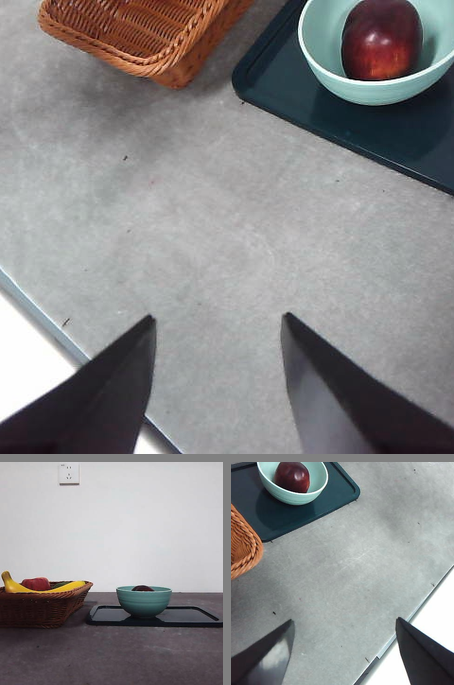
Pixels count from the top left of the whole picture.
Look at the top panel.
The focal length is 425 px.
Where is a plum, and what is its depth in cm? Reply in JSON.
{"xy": [381, 39], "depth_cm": 30.2}
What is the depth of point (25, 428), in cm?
7.0
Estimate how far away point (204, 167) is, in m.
0.373
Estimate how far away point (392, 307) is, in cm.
28.7
